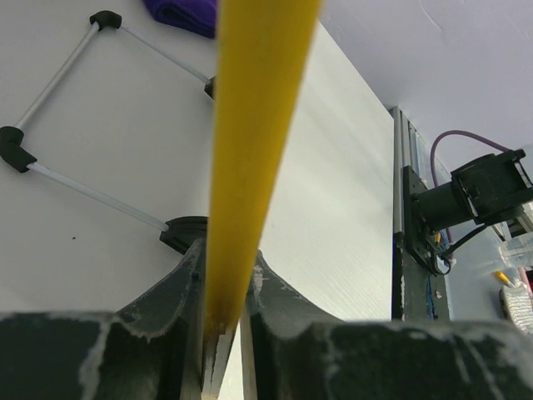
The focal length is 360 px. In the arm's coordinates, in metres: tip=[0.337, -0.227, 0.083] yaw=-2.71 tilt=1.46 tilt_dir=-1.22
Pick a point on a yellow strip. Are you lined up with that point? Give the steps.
Yellow strip: pixel (266, 27)
Spot straight below the gripper: (134, 294)
Error right in the image: about -0.064 m, after correcting for the viewing angle (in raw pixels, the point is right of the landing spot)
Error up in the image: about -0.026 m, after correcting for the viewing angle (in raw pixels, the point is above the landing spot)
Image right, in the arm's axes = (cos(yaw), sin(yaw)) = (cos(-2.71), sin(-2.71)) = (-0.908, -0.418)
Image up, in the arm's axes = (-sin(yaw), cos(yaw)) = (0.418, -0.908)
Move = error right * image right + error up * image up = -0.064 * (-0.908, -0.418) + (-0.026) * (0.418, -0.908) = (0.047, 0.050) m
Target = tip + move = (0.337, -0.227) + (0.047, 0.050) = (0.384, -0.177) m
Length of the move = sqrt(0.047^2 + 0.050^2) = 0.069 m
Lined up (within 0.02 m)? 0.069 >= 0.02, so no
